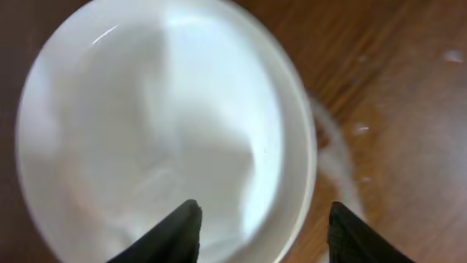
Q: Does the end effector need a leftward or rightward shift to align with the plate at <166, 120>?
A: left
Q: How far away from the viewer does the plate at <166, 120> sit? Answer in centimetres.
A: 17.5 centimeters
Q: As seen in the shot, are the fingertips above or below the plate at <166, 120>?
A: below
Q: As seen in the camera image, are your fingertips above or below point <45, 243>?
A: above
